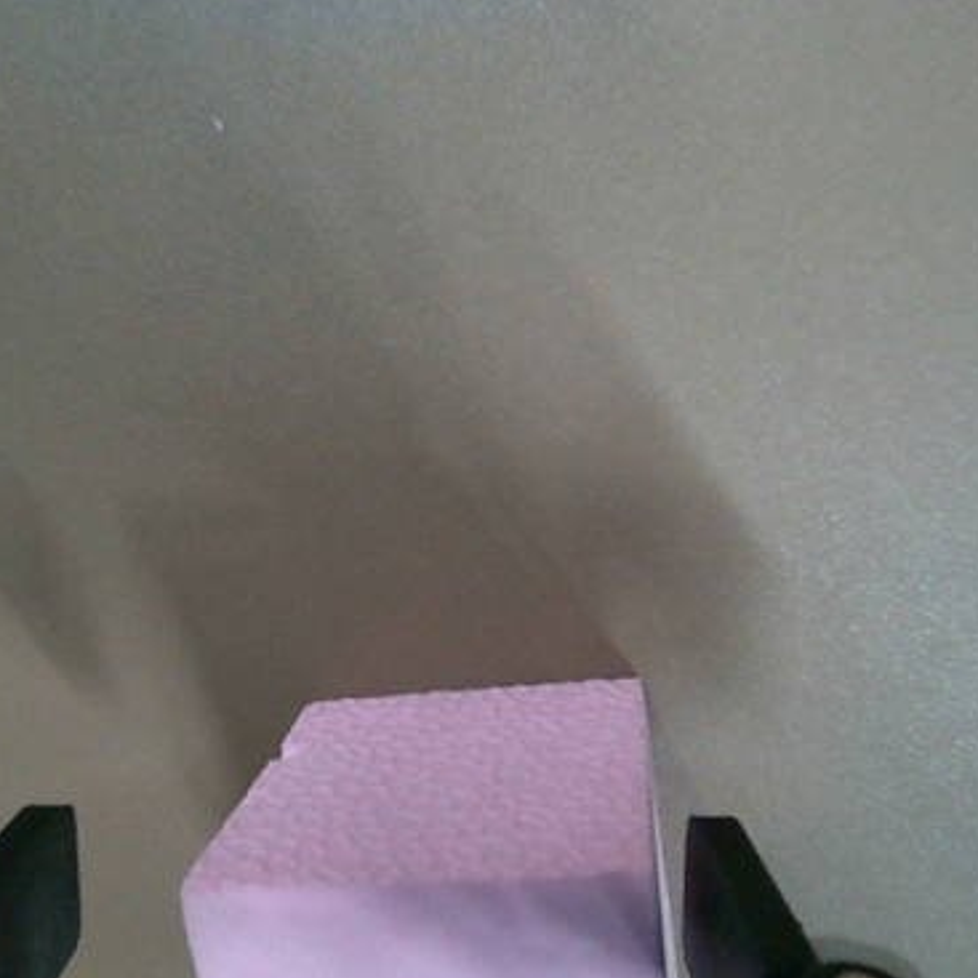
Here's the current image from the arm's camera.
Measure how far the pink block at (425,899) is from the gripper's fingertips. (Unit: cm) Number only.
4.1
